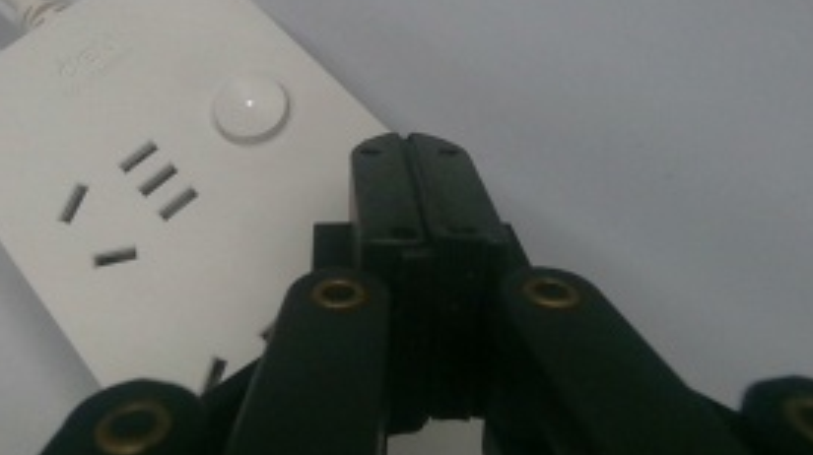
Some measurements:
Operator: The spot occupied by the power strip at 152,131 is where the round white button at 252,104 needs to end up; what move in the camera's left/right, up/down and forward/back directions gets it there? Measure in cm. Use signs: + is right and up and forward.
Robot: -1.9, -0.5, -0.1
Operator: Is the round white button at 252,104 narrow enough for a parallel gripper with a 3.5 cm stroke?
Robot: yes
